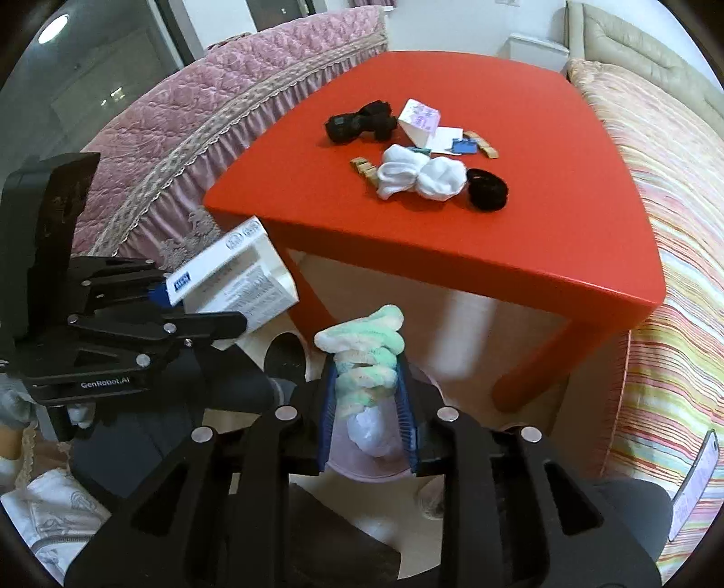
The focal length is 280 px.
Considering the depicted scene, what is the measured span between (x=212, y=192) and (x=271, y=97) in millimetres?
303

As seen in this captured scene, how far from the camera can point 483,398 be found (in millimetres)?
546

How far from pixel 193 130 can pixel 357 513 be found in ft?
2.65

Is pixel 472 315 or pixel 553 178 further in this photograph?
pixel 472 315

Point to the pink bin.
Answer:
[362, 466]

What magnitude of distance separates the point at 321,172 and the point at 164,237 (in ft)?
1.04

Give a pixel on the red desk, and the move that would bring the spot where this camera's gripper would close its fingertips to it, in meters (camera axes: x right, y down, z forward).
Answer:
(498, 235), offset (0.102, -0.080, 0.060)

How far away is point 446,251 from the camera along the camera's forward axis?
19.1 centimetres

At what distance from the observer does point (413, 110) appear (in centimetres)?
24.8

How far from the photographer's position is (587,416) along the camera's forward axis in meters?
0.28

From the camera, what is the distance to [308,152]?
300mm

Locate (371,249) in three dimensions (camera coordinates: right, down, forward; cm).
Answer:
(0.8, -3.6, 22.3)

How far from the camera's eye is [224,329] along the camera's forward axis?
5.77 inches

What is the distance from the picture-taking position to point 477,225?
0.647 ft

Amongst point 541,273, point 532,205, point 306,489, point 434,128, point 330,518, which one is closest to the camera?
point 541,273

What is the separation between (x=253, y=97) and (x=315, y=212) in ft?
1.26

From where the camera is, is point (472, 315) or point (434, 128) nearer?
point (434, 128)

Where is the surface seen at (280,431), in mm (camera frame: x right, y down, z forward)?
(-23, 39, 69)

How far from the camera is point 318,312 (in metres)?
0.57
